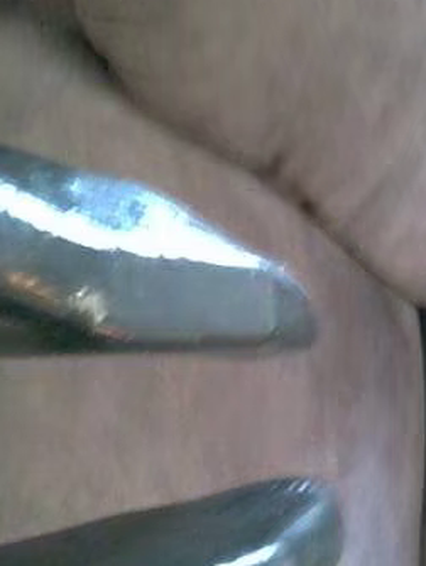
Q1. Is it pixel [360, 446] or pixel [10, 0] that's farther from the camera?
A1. pixel [360, 446]

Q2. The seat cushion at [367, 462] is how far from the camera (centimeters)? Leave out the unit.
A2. 48.9

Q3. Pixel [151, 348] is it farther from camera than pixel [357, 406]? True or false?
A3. False

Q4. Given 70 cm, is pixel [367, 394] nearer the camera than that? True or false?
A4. True

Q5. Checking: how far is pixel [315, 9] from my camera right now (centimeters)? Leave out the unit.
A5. 31.0

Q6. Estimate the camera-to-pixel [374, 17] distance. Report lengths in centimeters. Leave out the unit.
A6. 33.1

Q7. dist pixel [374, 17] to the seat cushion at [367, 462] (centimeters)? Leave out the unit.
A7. 30.7

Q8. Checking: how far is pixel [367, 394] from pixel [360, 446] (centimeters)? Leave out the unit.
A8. 4.2

